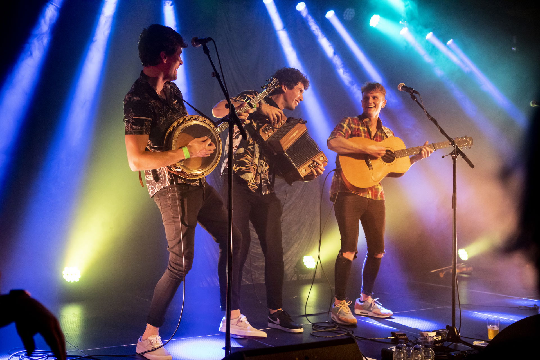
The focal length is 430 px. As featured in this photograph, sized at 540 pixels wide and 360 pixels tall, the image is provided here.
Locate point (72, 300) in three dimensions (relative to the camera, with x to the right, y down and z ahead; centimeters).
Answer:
(-235, 143, 518)

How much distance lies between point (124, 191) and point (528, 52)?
6731mm

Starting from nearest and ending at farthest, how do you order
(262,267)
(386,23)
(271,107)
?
(271,107) → (262,267) → (386,23)

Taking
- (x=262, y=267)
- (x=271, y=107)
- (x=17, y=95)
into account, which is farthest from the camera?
(x=262, y=267)

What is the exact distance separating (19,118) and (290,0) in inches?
171

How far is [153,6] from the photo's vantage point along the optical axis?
5.84m

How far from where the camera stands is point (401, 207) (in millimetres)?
7359

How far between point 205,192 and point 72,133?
9.97 ft

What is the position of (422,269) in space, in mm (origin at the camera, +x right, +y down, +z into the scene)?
(2569, 1504, 7328)

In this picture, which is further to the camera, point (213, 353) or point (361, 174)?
point (361, 174)

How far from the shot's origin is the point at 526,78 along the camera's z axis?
721 cm

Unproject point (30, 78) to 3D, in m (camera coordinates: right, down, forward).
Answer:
(-2.76, -1.16, 5.00)

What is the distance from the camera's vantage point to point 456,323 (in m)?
3.99

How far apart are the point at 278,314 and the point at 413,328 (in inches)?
47.1

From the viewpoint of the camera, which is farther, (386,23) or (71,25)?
(386,23)

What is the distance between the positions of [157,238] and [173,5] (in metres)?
3.19

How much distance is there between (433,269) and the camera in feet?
24.0

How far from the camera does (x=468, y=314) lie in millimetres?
4453

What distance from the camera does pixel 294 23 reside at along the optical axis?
7125mm

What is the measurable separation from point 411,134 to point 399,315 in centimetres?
398

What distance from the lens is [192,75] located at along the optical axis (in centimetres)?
614

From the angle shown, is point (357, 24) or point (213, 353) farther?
point (357, 24)

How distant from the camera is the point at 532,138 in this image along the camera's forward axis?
7.14 metres
